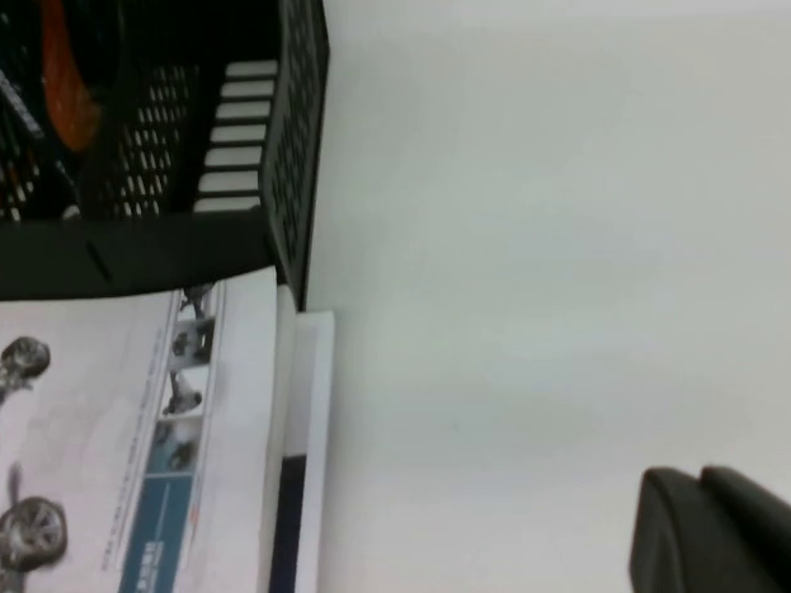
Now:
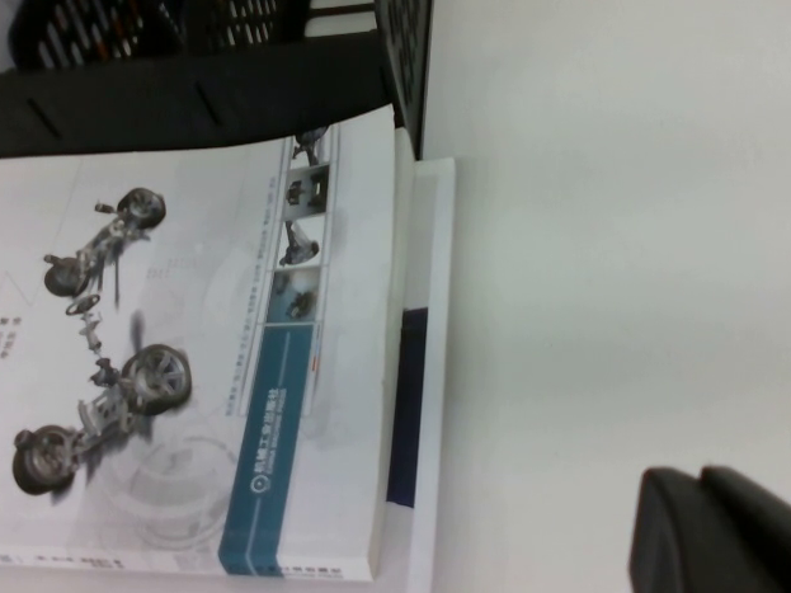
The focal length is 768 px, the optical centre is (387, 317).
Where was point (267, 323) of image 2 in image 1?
[147, 473]
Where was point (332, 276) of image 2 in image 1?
[213, 426]
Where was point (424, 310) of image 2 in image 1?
[303, 457]
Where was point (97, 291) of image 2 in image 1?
out of view
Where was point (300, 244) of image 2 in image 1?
[183, 394]
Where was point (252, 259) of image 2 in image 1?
[134, 409]
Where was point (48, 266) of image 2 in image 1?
out of view
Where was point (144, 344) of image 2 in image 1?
[20, 497]
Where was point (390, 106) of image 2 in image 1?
[273, 267]
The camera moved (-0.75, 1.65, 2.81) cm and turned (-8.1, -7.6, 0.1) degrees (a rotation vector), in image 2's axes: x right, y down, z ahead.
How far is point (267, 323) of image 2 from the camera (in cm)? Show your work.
Same point in image 1: (147, 473)
Lens distortion: small
With the camera's turn undone = (147, 473) rotated by (8.1, 7.6, -0.1) degrees = (259, 359)
Parallax in y = 359 - 323 = 36 px
Pixels from centre = 359 - 317 = 42 px
Depth = (focal length * move down - pixels from centre * move ahead) / parallax = (768 * 1.65 - 42 * 2.81) / 36 = (1267.2 - 118.02) / 36 = 1149.18 / 36 = 31.9 cm
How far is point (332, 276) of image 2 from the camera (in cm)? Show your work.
Same point in image 1: (213, 426)
Lens distortion: small
With the camera's turn undone = (213, 426) rotated by (8.1, 7.6, -0.1) degrees = (319, 316)
Parallax in y = 316 - 276 = 40 px
Pixels from centre = 316 - 317 = -1 px
Depth = (focal length * move down - pixels from centre * move ahead) / parallax = (768 * 1.65 - (-1) * 2.81) / 40 = (1267.2 - (-2.81)) / 40 = 1270.01 / 40 = 31.8 cm
